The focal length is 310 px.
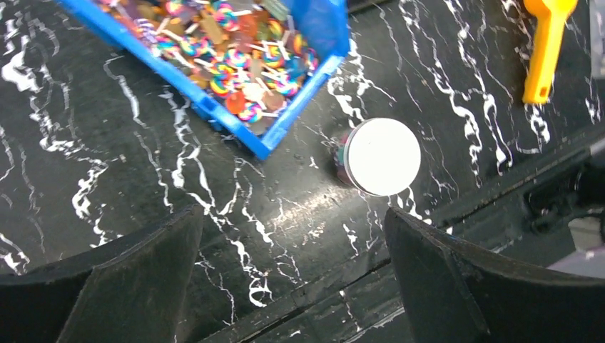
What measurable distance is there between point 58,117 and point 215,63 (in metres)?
0.181

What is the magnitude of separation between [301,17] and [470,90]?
0.845 ft

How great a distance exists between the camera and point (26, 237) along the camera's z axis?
32.8 centimetres

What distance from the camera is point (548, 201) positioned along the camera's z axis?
439mm

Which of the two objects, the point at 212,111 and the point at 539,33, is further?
the point at 539,33

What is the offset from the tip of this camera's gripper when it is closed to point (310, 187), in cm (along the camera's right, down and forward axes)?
(1.9, -0.2, 23.3)

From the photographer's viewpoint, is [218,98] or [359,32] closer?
[218,98]

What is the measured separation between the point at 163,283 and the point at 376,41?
0.380 meters

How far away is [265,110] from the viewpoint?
1.102ft

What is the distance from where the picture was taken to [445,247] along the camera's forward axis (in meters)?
0.091

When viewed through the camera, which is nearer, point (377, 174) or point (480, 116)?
point (377, 174)

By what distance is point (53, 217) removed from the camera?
0.332m

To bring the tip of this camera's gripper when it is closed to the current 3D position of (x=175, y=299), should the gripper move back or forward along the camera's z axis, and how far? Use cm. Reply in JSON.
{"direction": "back", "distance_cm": 3.3}

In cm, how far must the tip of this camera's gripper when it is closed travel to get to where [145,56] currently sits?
18.3

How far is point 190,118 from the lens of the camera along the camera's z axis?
13.93 inches

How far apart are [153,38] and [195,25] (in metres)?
0.046

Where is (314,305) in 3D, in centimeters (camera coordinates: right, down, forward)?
(2.2, 16.8, 39.4)

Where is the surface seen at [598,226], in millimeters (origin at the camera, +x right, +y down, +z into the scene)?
(452, 78, 457)

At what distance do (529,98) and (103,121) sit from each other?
0.540 meters

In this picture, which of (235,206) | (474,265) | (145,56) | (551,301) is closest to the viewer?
(551,301)

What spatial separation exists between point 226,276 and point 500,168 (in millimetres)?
397

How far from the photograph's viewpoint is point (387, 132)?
327 mm

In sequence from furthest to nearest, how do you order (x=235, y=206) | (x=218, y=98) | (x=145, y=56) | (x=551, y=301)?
1. (x=235, y=206)
2. (x=218, y=98)
3. (x=145, y=56)
4. (x=551, y=301)

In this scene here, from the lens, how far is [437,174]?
0.412 meters

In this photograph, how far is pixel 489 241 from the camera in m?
0.433

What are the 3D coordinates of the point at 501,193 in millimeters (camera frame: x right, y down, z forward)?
(290, 26, 433)

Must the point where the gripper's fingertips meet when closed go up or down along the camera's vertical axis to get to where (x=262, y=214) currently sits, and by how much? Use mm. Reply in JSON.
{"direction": "down", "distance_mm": 31}
